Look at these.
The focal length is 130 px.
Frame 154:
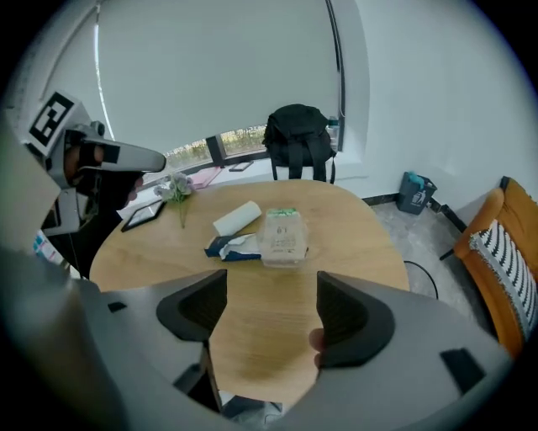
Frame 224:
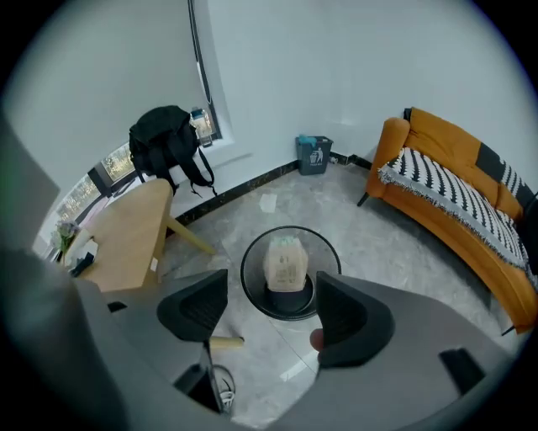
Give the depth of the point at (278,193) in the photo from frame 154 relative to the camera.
36.4 centimetres
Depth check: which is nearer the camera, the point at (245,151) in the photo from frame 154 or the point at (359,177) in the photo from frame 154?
The point at (359,177) in the photo from frame 154
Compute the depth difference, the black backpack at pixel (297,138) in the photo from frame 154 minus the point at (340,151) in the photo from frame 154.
-22.0 centimetres
